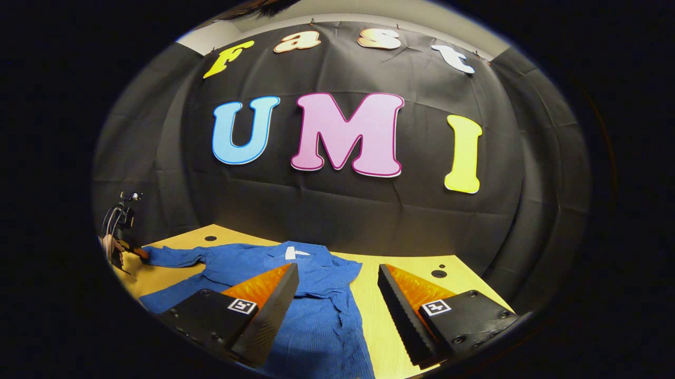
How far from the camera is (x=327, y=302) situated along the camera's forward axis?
292 millimetres

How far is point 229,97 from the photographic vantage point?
0.487 m

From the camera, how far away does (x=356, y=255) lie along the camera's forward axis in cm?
56.8

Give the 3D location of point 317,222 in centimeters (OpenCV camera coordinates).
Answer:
(-7.3, 11.4, 57.2)

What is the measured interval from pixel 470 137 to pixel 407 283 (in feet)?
1.959

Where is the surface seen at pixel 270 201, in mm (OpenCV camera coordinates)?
(-246, 31, 575)

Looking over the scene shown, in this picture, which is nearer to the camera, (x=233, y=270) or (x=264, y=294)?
(x=264, y=294)

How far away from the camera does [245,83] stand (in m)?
0.477

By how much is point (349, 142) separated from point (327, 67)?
36.4 centimetres

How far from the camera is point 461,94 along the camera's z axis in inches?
15.85

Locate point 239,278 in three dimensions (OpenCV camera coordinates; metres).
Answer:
(-0.232, 0.226, 0.297)

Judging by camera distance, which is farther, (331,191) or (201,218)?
(201,218)

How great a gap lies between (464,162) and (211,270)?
0.832 meters

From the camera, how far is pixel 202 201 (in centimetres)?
62.6

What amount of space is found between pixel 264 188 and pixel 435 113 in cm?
66.3

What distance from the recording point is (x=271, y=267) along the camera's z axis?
40.7 cm

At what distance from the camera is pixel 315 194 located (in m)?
0.544

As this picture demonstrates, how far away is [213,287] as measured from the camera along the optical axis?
9.69 inches

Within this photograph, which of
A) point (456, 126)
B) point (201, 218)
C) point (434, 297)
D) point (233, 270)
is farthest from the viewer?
point (201, 218)

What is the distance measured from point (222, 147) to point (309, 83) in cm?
42.8

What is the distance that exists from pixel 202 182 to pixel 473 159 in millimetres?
1108

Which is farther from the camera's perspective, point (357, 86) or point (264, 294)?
point (357, 86)

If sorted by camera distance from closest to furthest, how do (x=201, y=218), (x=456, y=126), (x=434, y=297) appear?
(x=434, y=297)
(x=456, y=126)
(x=201, y=218)
